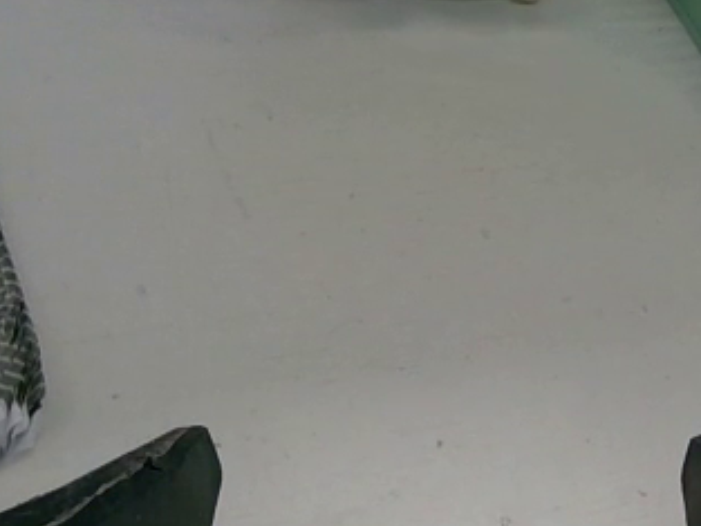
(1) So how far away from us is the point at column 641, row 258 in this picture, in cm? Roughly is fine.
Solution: 45 cm, roughly.
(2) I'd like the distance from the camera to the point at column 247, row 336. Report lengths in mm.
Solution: The camera is 403 mm from the point at column 247, row 336.
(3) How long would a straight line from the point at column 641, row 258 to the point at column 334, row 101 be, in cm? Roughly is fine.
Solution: It's about 18 cm.
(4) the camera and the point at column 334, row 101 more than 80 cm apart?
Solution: No
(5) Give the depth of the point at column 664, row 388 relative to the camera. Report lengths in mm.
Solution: The depth is 406 mm.
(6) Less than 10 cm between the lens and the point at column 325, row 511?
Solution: No
